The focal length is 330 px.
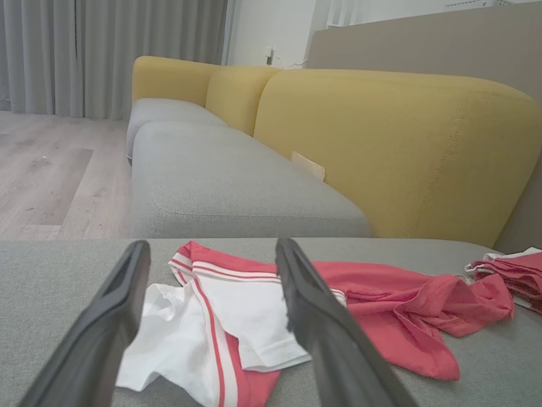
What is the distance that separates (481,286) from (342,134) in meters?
0.664

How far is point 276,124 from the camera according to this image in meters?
1.481

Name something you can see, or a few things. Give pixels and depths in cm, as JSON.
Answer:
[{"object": "garment", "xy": [251, 313], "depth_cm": 29.1}]

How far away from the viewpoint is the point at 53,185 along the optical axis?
1.421 metres

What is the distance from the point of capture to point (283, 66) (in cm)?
216.1

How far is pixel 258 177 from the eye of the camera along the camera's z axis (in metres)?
0.848

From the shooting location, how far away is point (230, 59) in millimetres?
3217

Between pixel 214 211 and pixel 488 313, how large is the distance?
469mm

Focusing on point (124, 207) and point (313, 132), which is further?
point (124, 207)

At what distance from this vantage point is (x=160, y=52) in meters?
3.305

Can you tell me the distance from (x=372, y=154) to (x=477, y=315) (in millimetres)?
593

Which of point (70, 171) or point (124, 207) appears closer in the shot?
point (124, 207)

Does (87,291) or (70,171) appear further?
(70,171)

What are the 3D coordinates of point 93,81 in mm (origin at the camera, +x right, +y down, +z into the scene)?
(-1817, -1273, 3133)

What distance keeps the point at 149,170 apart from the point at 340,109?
0.619 metres

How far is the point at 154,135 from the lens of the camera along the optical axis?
123.7 centimetres

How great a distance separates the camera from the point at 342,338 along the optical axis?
2.74 inches

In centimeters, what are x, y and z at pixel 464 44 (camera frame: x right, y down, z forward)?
(56.8, -47.0, 108.0)
